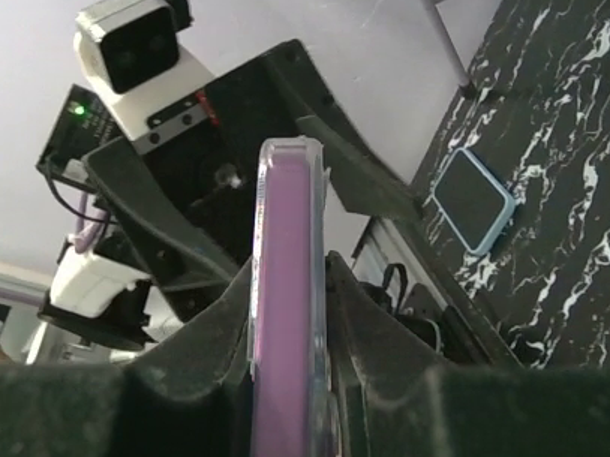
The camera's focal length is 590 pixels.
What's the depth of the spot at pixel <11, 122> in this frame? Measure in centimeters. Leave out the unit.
78.6
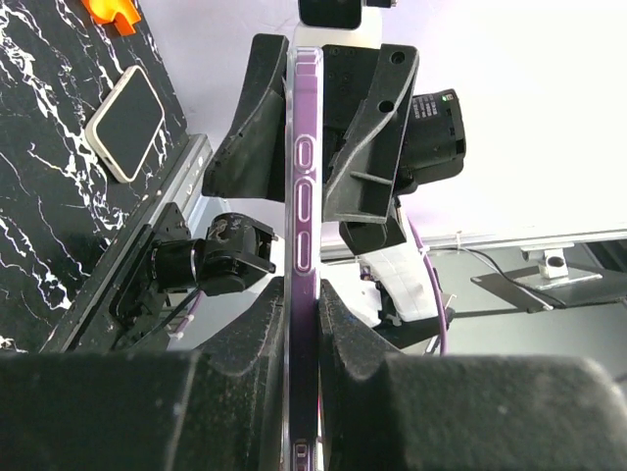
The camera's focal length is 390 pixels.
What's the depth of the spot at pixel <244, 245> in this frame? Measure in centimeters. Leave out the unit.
43.4
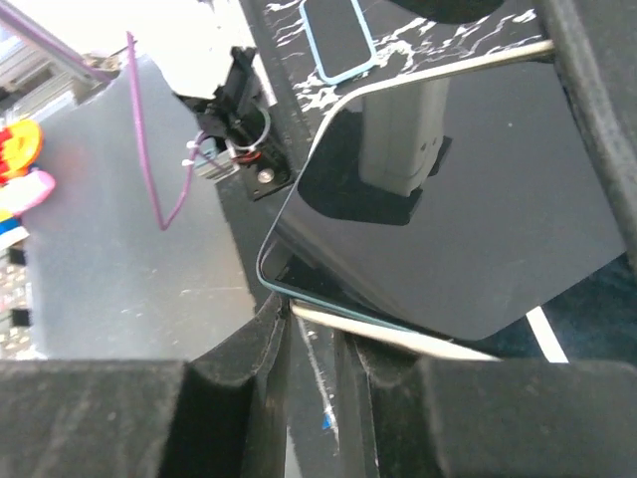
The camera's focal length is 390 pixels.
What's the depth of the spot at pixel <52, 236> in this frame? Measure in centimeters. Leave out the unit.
64.7
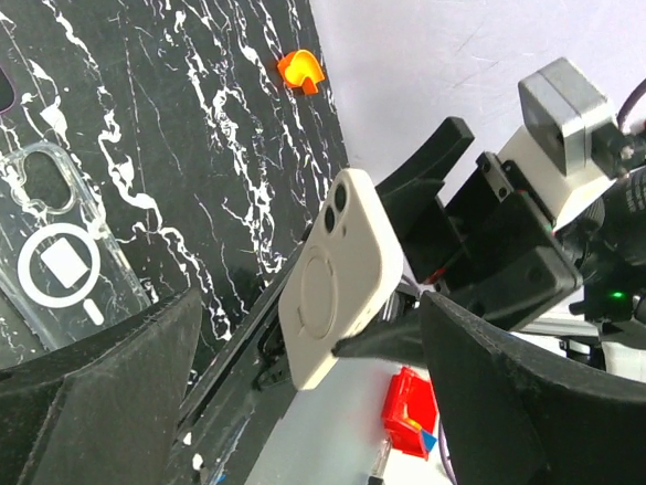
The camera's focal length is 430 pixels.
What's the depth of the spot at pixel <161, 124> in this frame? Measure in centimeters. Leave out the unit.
36.0
